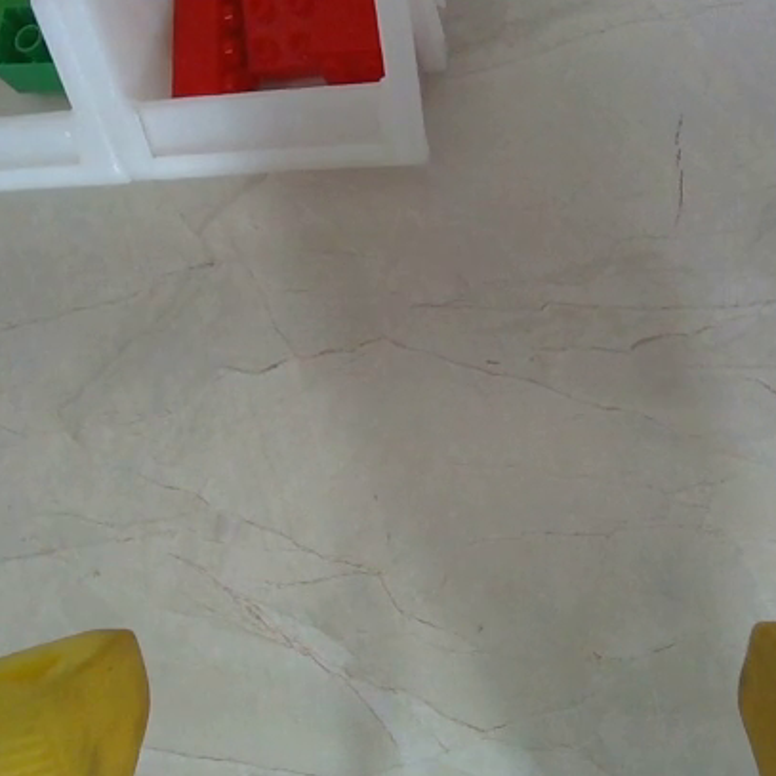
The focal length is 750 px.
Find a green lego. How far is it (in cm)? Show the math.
Pixel: (21, 60)
Edges: (2, 15), (32, 93)
Size in the image = sqrt((32 - 2)**2 + (93 - 15)**2) = 84 px
Actual size ~ 3.7 cm
Distance = focal length * actual size / size in the image = 750 * 3.7 / 84 = 33.0 cm
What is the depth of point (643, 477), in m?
0.251
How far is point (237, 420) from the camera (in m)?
0.290
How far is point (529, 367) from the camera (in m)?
0.268
